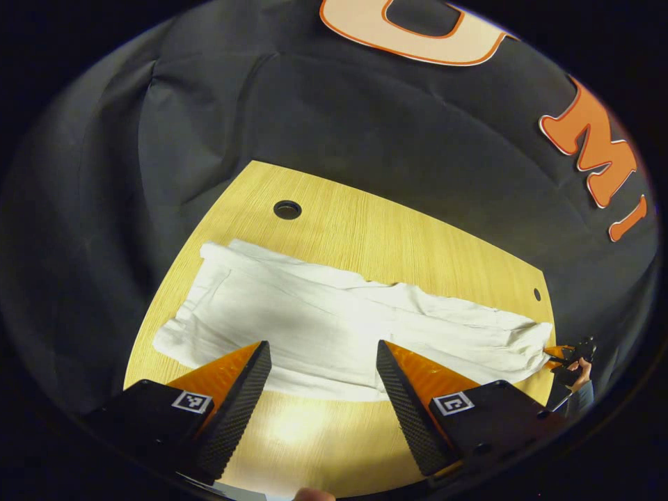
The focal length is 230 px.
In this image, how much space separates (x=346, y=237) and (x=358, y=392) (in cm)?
31.8

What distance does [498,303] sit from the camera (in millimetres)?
456

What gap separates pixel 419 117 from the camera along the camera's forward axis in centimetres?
31.3

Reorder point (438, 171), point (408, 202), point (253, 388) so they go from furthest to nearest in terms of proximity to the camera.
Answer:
point (408, 202), point (438, 171), point (253, 388)

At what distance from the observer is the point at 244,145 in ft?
1.429

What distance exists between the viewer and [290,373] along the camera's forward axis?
0.249 m

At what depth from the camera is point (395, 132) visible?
0.359 meters

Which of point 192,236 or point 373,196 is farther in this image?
point 373,196

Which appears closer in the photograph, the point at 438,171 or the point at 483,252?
the point at 438,171

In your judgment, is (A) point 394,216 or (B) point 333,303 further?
(A) point 394,216

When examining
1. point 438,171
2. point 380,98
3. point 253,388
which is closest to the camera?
point 253,388

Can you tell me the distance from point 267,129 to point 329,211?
252 mm

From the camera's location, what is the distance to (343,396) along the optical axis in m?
0.245

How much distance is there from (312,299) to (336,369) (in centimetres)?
12.5

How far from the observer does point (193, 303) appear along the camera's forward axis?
0.269 m

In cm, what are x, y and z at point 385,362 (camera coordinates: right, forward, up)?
(3.3, 12.0, -7.9)

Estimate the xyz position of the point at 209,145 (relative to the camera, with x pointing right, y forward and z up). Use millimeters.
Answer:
(-251, 354, 247)

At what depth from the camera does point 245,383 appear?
8.3 cm

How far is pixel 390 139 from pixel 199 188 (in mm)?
419

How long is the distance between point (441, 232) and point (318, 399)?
20.55 inches

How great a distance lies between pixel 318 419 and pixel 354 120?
0.559 meters

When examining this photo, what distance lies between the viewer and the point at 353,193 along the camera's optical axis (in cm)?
53.8

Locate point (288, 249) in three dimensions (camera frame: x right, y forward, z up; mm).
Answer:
(-80, 383, 2)
